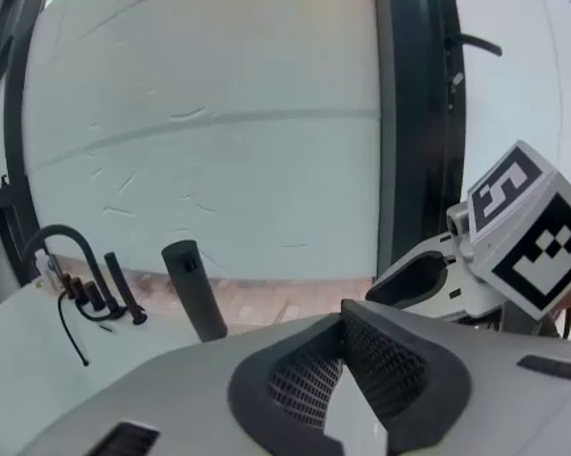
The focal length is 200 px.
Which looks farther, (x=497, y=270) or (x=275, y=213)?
(x=275, y=213)

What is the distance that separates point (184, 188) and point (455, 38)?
0.68 metres

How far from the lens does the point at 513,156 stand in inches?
2.61

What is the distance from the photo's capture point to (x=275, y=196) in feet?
1.47

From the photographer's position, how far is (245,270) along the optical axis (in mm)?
541

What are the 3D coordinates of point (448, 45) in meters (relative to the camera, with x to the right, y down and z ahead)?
(0.275, -0.339, 0.194)

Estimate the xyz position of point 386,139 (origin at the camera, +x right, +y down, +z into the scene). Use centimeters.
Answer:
(18.9, -17.3, 32.6)

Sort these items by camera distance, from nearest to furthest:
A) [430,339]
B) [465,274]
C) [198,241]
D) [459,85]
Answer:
[430,339], [465,274], [459,85], [198,241]

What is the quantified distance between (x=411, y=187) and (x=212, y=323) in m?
0.48

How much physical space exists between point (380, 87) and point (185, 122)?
0.43 metres

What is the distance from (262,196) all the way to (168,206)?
0.26 meters

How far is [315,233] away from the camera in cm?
46.6

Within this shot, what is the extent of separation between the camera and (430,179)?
0.29m

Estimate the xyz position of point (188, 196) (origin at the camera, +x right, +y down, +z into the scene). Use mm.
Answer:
(-241, -73, 489)

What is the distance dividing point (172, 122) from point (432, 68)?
1.827ft

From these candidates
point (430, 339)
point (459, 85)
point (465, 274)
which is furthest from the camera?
point (459, 85)

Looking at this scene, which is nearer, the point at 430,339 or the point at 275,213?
the point at 430,339

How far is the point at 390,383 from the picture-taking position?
6.5 centimetres

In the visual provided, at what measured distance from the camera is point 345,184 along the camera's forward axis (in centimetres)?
41.0

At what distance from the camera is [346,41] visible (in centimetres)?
29.1

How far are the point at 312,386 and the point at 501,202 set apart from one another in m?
0.14

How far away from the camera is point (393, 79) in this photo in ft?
0.82
